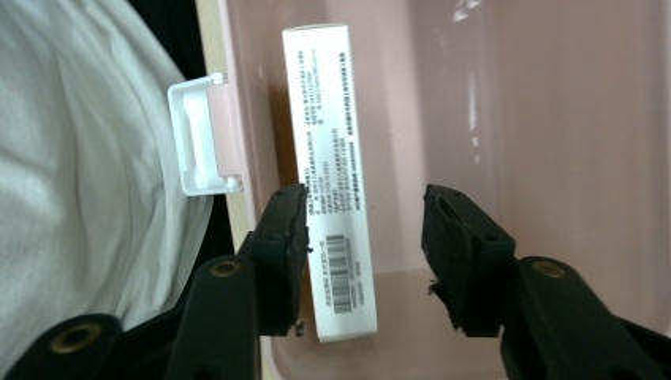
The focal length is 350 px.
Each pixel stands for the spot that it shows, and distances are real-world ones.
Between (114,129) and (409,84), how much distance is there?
8.47 inches

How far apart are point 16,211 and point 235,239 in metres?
0.123

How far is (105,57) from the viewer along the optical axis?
243mm

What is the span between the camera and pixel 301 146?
14.8cm

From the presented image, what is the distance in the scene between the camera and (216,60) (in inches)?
9.16

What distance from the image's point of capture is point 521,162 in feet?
0.751

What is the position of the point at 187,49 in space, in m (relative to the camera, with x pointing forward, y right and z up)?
(0.267, -0.115, 0.109)

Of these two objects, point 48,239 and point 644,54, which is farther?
point 48,239

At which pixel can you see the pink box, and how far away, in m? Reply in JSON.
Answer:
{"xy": [513, 119], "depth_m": 0.234}

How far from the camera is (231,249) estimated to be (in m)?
0.316

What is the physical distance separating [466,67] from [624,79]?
11.2 cm

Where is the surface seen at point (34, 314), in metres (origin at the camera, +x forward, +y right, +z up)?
(0.208, -0.183, -0.076)

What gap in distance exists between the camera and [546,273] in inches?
2.63

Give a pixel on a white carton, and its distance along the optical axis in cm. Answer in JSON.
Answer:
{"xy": [329, 159], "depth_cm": 14.8}

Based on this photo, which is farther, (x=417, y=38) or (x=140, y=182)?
(x=140, y=182)

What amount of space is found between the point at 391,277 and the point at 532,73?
15.5 centimetres

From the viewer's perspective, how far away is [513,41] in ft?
0.718

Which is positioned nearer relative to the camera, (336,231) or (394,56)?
(336,231)

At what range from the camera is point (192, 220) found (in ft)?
0.966
